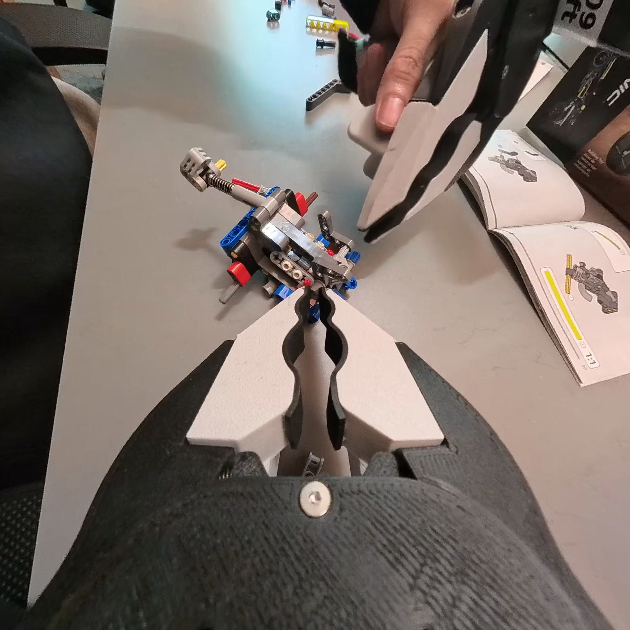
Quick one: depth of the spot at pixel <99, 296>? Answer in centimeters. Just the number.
16.2

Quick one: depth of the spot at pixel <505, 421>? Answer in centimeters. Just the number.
16.3

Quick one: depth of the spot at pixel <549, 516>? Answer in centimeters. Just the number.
14.5

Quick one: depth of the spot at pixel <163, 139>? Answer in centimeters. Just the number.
22.3

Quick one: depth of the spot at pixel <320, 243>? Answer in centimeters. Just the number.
16.0

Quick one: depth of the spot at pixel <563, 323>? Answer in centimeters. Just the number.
19.4

